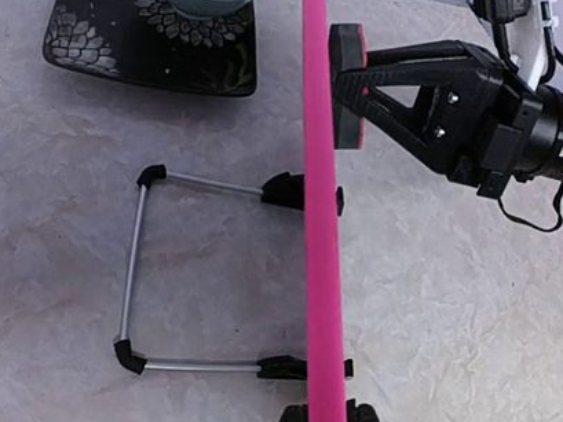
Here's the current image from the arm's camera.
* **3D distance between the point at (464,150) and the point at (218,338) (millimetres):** 210
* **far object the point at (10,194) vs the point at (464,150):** point at (10,194)
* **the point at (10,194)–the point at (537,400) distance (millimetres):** 511
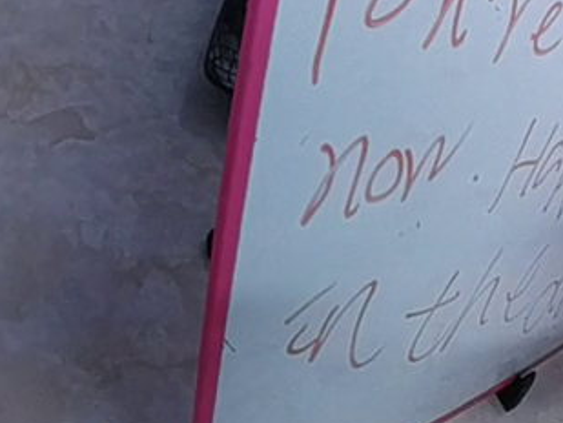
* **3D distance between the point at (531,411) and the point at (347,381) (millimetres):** 213
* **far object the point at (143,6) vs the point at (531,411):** point at (143,6)
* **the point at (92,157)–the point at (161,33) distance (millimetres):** 138
